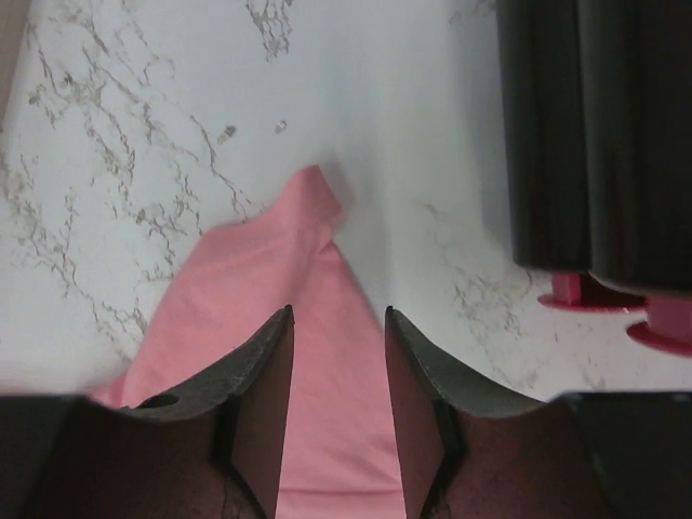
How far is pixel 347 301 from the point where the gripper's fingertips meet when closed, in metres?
0.06

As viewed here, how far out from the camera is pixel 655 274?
10.5 cm

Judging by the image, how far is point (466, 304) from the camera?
208 mm

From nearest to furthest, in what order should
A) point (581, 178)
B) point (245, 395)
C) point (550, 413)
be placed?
point (550, 413)
point (245, 395)
point (581, 178)

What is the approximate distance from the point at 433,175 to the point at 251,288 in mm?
101

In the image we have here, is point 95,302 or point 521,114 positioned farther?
point 95,302

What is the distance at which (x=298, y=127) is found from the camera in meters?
0.20

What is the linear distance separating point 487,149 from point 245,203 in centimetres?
11.9

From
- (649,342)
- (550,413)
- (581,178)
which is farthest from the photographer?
(581,178)

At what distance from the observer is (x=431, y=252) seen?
20.6 centimetres

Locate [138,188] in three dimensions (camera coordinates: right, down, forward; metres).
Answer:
(-0.099, -0.035, 0.203)

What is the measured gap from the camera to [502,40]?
0.17m

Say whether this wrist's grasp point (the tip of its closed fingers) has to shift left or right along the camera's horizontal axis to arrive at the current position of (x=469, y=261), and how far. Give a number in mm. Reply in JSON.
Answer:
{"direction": "right", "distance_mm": 64}

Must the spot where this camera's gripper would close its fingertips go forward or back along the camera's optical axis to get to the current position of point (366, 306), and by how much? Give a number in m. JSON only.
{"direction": "forward", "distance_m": 0.056}

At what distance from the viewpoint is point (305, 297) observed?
0.665 feet

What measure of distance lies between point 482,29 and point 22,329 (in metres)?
0.27

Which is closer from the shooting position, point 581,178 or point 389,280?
point 581,178

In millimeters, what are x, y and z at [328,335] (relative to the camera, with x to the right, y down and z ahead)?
(-8, 36, 206)

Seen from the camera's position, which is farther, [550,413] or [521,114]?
[521,114]

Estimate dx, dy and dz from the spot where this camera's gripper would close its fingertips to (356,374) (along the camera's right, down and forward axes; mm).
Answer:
(8, 35, 59)

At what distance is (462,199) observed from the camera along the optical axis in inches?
8.07

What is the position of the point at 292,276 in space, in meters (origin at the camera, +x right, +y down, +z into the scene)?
(-0.024, 0.007, 0.197)

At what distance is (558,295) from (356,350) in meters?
0.09

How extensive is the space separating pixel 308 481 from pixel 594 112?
0.20 meters

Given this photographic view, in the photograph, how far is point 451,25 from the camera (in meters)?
0.20

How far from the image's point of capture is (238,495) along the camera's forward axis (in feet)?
0.24
